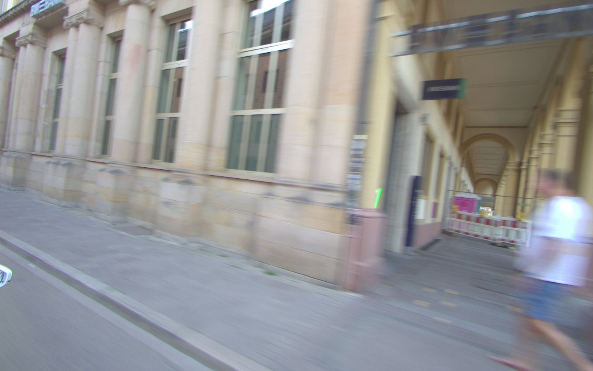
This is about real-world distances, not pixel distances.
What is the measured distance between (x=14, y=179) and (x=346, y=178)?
1365cm

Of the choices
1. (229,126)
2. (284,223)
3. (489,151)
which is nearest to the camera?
(284,223)

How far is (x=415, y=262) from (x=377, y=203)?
9.56 feet

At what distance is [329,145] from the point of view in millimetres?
4665

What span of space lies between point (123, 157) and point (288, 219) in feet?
18.5

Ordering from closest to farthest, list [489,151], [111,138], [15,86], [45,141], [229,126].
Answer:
[229,126]
[111,138]
[45,141]
[15,86]
[489,151]

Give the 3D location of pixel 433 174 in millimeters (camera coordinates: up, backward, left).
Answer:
(681, -11084, -4940)

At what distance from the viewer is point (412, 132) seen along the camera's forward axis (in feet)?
24.7

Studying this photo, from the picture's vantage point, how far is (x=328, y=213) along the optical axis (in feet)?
15.0

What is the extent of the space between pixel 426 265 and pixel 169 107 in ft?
24.2

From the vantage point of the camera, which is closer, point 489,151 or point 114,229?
point 114,229

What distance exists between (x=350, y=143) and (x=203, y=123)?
351 centimetres

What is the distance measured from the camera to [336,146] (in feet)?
15.1

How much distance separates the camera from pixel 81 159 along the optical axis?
9657 millimetres

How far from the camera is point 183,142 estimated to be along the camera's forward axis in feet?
21.6

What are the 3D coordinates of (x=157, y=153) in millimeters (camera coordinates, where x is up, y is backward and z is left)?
(1102, -8574, 3949)

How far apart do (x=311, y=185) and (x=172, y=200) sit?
130 inches

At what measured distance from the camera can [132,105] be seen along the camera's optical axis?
806 centimetres

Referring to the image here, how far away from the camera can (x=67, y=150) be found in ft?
31.3

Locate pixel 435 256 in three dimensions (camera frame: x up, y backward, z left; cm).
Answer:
(-160, -805, -363)

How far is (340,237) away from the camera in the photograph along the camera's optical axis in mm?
4431

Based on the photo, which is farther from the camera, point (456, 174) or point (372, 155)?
point (456, 174)

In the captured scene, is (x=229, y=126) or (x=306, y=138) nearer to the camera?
(x=306, y=138)
